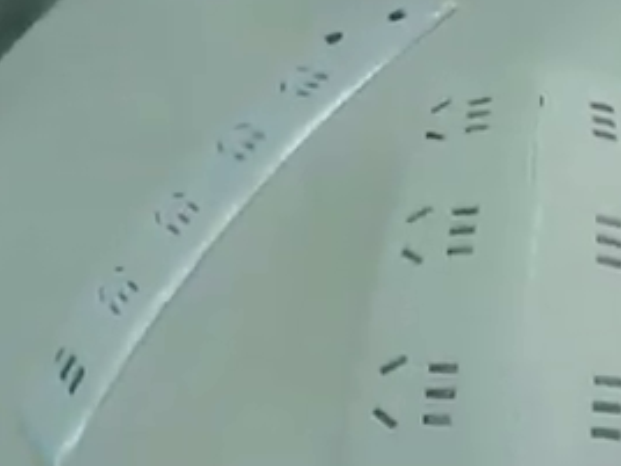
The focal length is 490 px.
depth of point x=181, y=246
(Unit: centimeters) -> 21.5
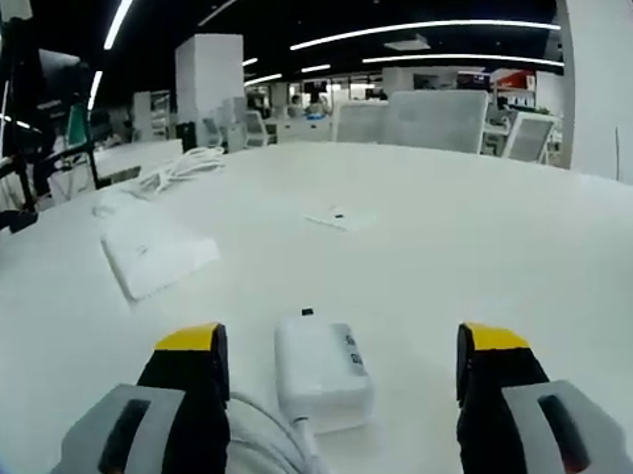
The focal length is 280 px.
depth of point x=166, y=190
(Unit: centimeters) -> 52.6
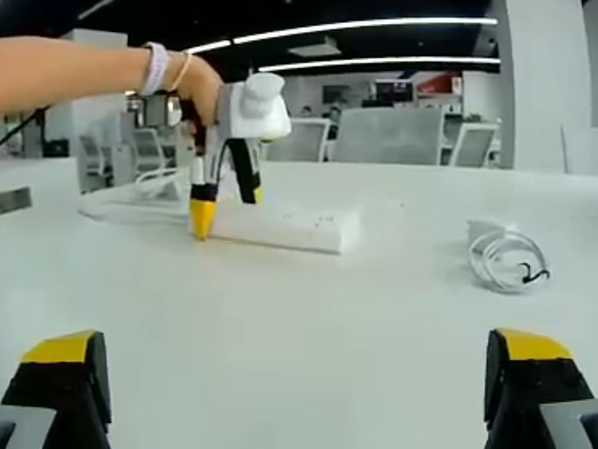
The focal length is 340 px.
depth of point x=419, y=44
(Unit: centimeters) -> 420.2
